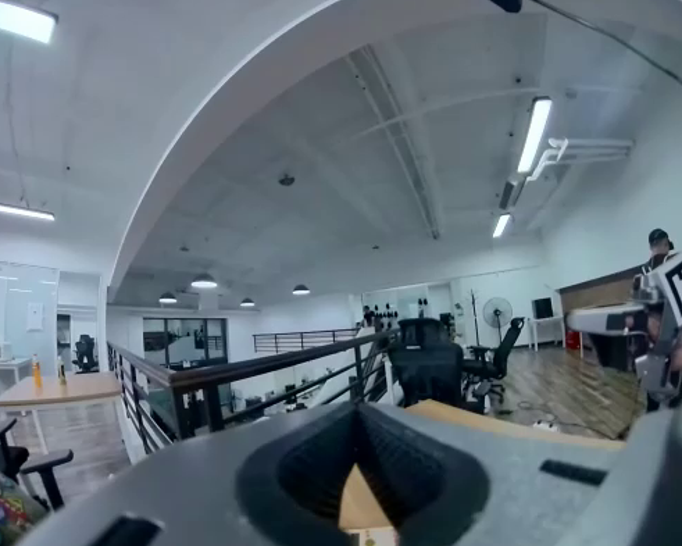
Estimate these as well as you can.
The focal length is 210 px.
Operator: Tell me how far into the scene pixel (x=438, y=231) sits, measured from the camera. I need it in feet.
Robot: Roughly 16.3 ft.
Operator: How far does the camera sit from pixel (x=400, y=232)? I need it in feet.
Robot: Roughly 17.6 ft.
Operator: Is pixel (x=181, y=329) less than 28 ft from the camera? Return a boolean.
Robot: True
